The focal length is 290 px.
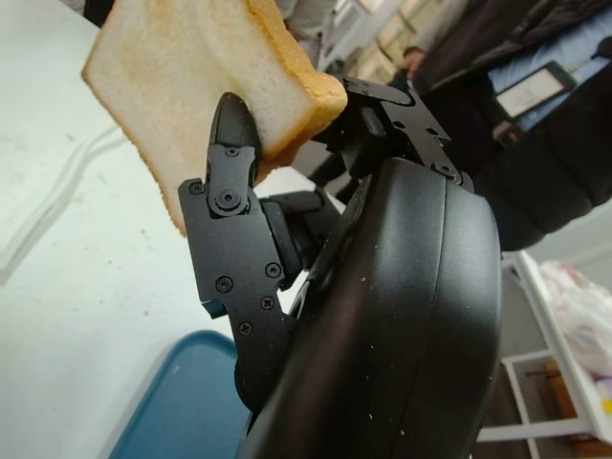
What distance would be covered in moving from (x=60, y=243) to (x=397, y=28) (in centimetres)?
285.0

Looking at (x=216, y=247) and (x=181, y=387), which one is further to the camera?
(x=181, y=387)

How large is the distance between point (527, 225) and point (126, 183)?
0.707 metres

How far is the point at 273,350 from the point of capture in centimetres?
6.5

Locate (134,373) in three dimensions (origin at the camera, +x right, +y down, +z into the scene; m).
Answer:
(-0.123, 0.113, 0.217)

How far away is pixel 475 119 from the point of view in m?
0.586

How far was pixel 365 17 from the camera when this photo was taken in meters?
2.422

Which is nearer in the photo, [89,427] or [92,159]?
[89,427]

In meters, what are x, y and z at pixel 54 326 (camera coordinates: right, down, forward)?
(-0.171, 0.072, 0.201)

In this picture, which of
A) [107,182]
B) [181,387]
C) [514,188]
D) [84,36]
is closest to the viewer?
[181,387]

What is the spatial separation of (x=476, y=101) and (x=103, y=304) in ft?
2.329

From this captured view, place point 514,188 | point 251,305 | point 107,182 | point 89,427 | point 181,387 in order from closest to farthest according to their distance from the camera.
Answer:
point 251,305 → point 89,427 → point 181,387 → point 107,182 → point 514,188

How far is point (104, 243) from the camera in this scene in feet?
0.819

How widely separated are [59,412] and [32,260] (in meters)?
0.109

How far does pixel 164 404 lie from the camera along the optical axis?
21.9 cm

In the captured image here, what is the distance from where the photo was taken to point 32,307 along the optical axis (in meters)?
0.198

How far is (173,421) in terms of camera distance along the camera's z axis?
0.216 m

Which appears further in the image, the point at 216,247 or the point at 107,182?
the point at 107,182

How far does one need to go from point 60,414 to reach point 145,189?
0.200 meters

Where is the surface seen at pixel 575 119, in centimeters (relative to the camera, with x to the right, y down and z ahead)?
(46.4, -17.5, 46.3)

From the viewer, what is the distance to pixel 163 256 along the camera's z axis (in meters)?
0.278

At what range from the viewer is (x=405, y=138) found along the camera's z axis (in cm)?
9.3

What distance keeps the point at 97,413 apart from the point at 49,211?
0.160 meters
